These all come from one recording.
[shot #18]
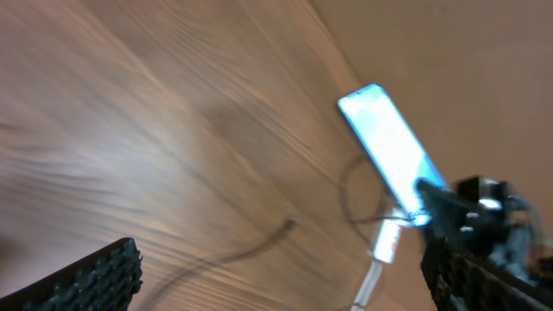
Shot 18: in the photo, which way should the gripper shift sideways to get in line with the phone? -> Right.
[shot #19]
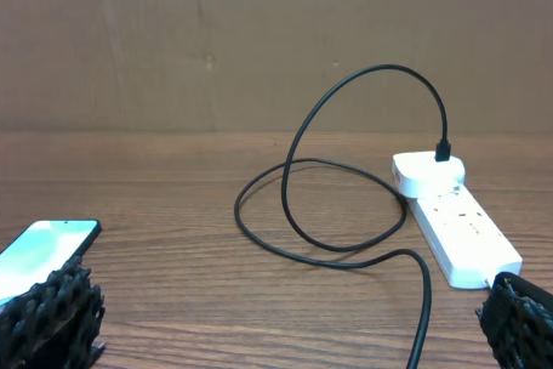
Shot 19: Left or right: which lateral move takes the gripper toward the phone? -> Left.
